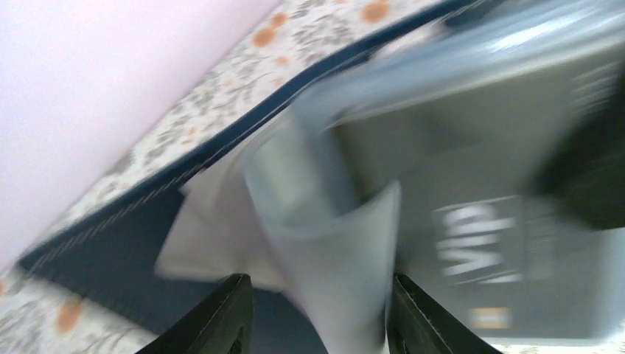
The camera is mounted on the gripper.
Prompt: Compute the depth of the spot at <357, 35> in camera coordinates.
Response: 46.8 cm.

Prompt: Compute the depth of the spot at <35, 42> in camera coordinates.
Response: 35.7 cm.

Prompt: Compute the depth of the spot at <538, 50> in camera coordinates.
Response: 5.3 cm.

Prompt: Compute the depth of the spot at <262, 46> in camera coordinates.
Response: 51.6 cm.

